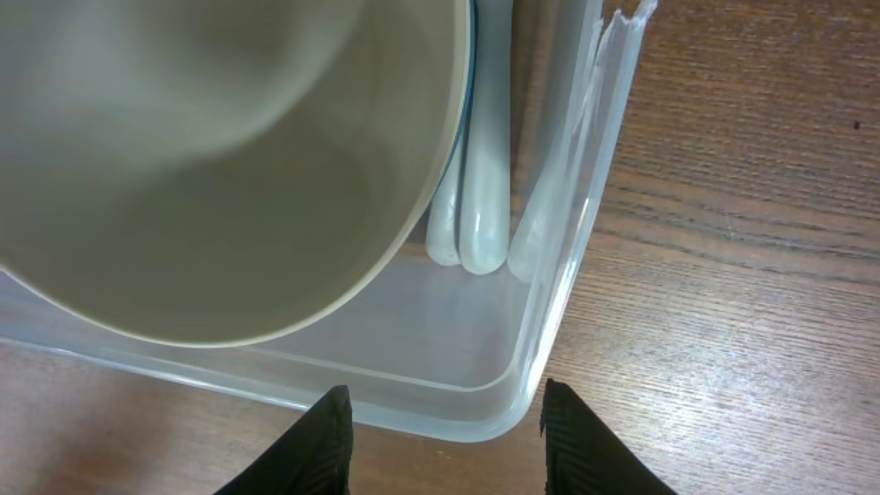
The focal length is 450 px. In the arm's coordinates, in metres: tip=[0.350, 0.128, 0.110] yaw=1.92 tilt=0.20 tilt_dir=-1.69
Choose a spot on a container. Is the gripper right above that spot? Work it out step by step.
Container: at (462, 315)
Going straight down, the gripper lands at: (482, 244)
Error right in the picture ≈ -0.009 m
Error up in the picture ≈ -0.040 m
Picture right, in the arm's axes = (cos(yaw), sin(yaw)) = (cos(1.92), sin(1.92)) = (-0.342, 0.940)
Picture up, in the arm's axes = (-sin(yaw), cos(yaw)) = (-0.940, -0.342)
Move = error right × picture right + error up × picture up = -0.009 × (-0.342, 0.940) + (-0.040) × (-0.940, -0.342) = (0.041, 0.005) m
New position = tip + move = (0.350, 0.128) + (0.041, 0.005) = (0.391, 0.133) m
Distance to move = √(0.041² + 0.005²) = 0.041 m
Lined up (within 0.02 m)? 0.041 ≥ 0.02, so no
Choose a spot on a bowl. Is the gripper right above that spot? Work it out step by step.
Bowl: at (230, 128)
Going straight down, the gripper lands at: (482, 244)
Error right in the picture ≈ -0.104 m
Error up in the picture ≈ 0.050 m
Picture right, in the arm's axes = (cos(yaw), sin(yaw)) = (cos(1.92), sin(1.92)) = (-0.342, 0.940)
Picture up, in the arm's axes = (-sin(yaw), cos(yaw)) = (-0.940, -0.342)
Move = error right × picture right + error up × picture up = -0.104 × (-0.342, 0.940) + 0.050 × (-0.940, -0.342) = (-0.011, -0.115) m
New position = tip + move = (0.350, 0.128) + (-0.011, -0.115) = (0.339, 0.013) m
Distance to move = √((-0.011)² + (-0.115)²) = 0.116 m
Lined up (within 0.02 m)? 0.116 ≥ 0.02, so no
